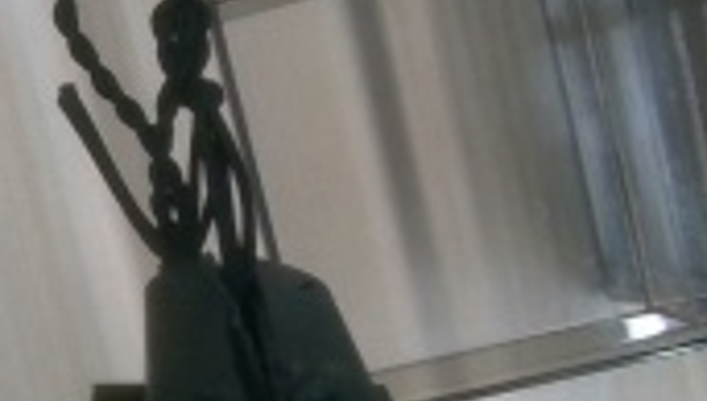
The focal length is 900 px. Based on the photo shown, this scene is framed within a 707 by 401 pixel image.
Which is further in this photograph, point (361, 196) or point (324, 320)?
point (361, 196)

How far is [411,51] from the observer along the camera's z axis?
9.41 inches

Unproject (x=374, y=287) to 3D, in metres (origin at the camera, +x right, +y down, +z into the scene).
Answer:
(0.004, 0.023, 0.242)

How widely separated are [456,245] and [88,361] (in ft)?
0.33

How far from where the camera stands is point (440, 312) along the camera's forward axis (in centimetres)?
24.6

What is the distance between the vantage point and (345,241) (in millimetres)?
239

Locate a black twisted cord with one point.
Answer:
(163, 43)

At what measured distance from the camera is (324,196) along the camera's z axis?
0.24 meters

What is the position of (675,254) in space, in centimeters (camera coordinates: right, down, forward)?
(8.1, 1.5, 25.7)

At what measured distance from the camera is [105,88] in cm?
22.4

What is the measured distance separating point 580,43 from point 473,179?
0.04m

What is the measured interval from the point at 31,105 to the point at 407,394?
12.5cm

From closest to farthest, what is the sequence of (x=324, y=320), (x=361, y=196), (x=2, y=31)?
(x=324, y=320), (x=2, y=31), (x=361, y=196)

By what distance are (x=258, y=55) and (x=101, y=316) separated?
0.08 m

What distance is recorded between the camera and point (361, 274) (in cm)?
24.1

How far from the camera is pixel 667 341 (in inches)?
10.16

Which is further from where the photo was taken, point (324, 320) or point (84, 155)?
point (84, 155)

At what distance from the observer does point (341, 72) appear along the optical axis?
9.29 inches
